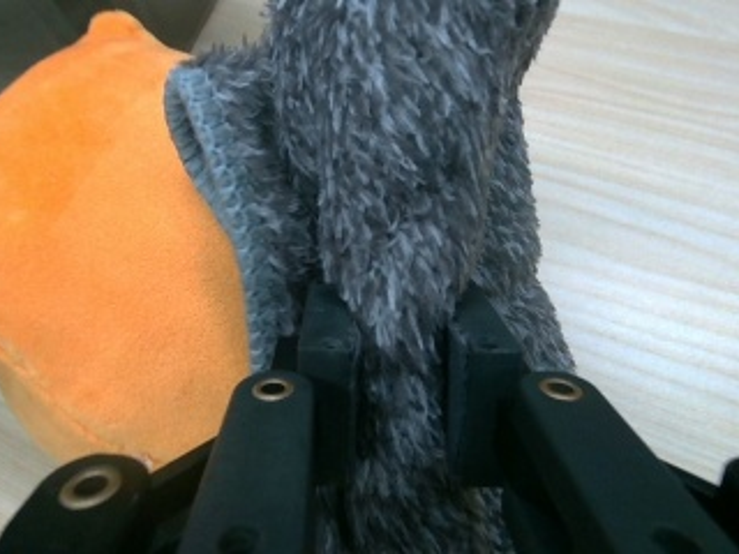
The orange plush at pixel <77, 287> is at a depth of 116 millimeters.
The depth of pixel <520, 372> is 75 millimeters.
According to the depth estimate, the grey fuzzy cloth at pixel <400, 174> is 81 millimeters from the camera.
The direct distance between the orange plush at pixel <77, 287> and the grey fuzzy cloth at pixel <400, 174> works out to 85 millimeters.
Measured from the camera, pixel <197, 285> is 101 millimeters away.
